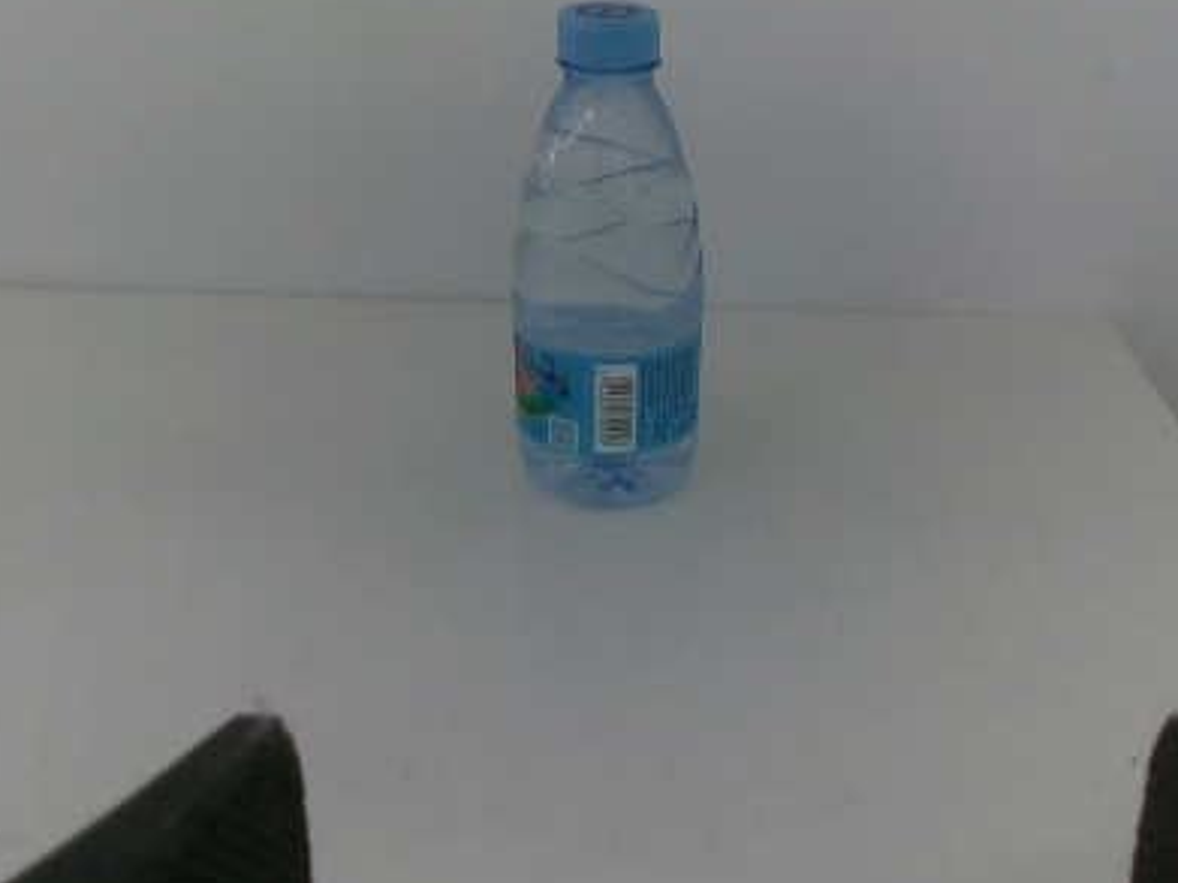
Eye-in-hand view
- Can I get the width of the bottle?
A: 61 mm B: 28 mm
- A: 61 mm
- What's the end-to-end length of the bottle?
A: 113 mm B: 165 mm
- B: 165 mm
